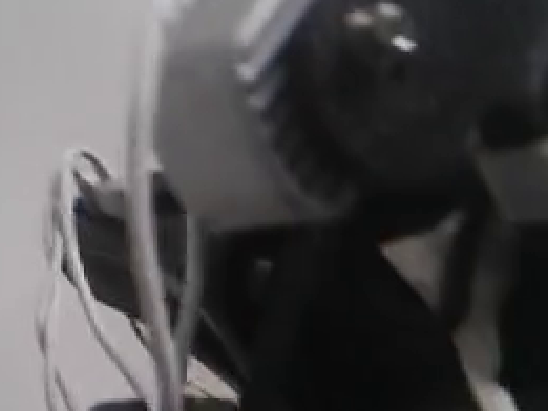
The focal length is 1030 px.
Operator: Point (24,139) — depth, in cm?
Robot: 63.3 cm
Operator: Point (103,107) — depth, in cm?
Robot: 65.1 cm
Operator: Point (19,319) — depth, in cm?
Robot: 68.0 cm
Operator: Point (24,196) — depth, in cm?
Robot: 64.7 cm
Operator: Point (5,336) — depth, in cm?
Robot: 68.0 cm
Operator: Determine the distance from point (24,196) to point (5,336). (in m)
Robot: 0.102 m
